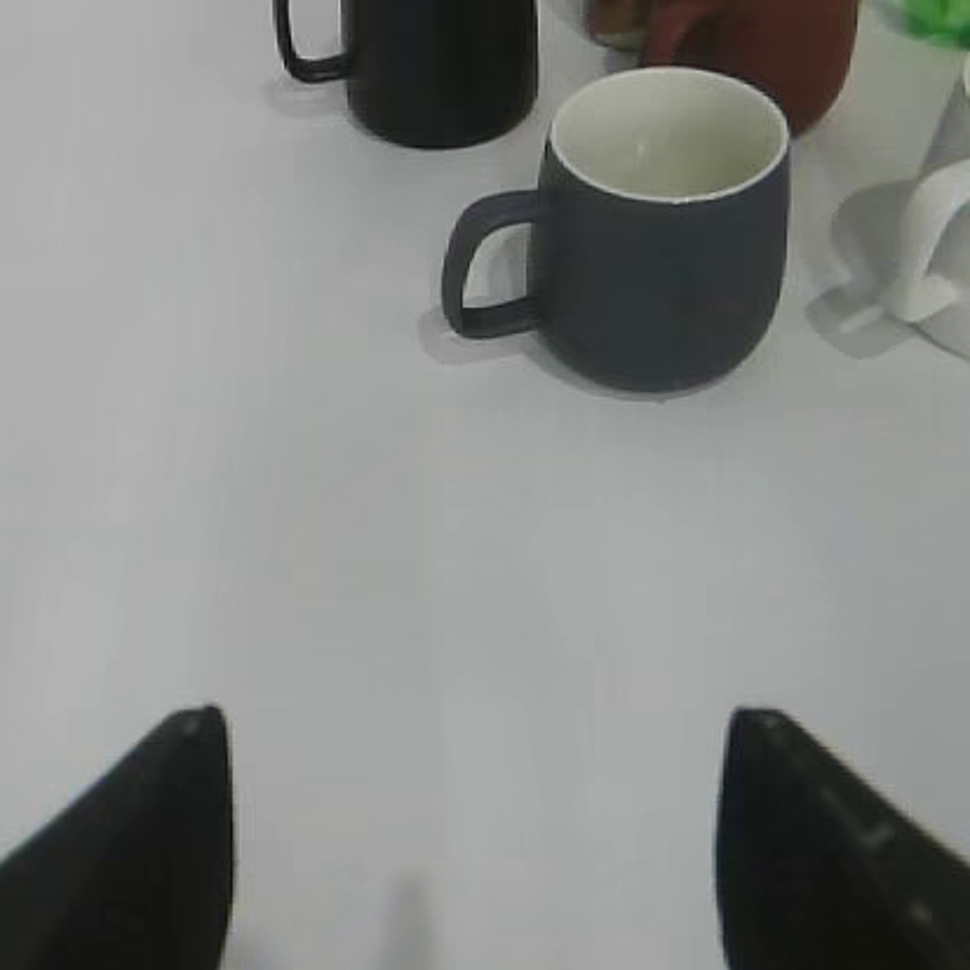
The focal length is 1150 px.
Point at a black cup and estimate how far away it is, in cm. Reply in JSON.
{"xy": [435, 64], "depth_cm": 49.4}
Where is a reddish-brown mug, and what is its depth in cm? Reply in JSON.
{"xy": [769, 22], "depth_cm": 46.5}
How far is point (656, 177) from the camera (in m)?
0.413
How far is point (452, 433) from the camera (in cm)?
40.0
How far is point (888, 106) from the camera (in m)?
0.529
